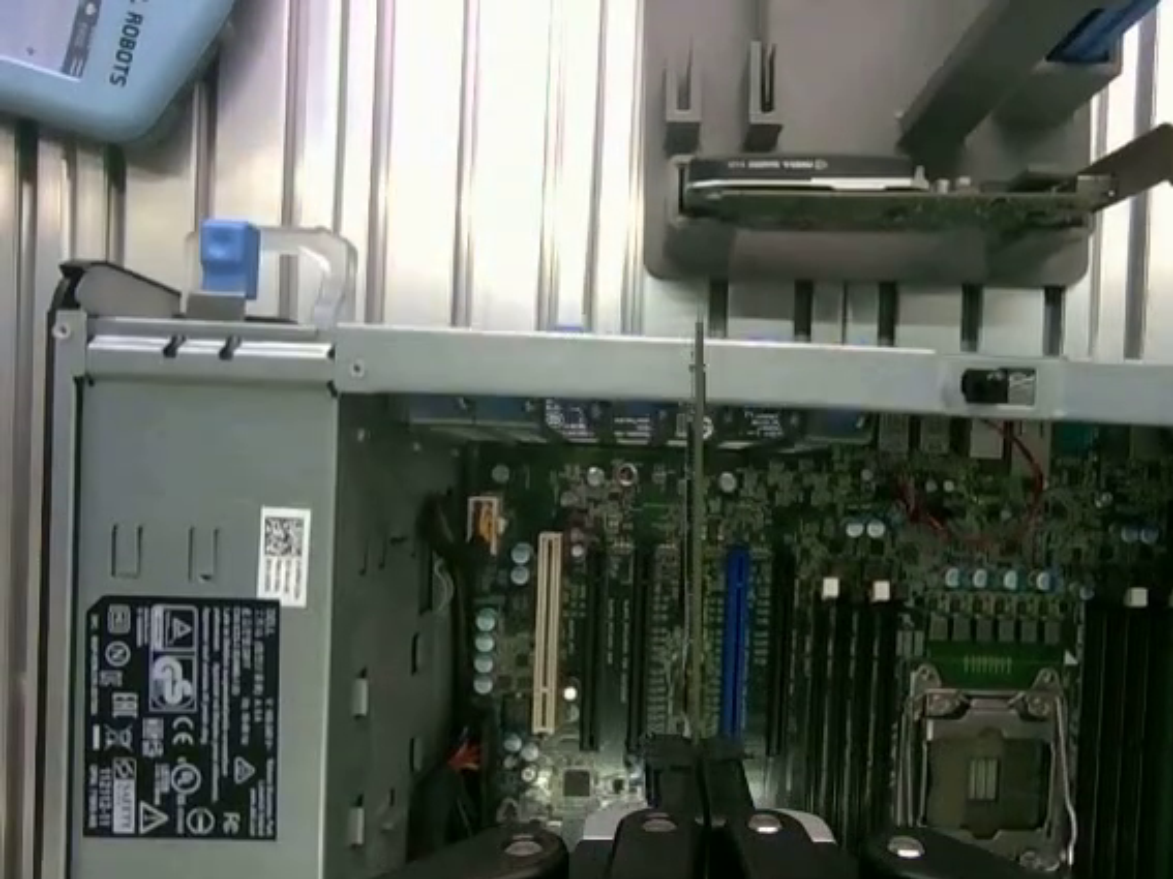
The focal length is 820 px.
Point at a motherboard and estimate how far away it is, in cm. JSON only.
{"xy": [907, 569], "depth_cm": 36.4}
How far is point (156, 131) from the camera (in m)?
0.353
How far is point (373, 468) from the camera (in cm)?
24.2
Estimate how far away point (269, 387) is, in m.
0.210
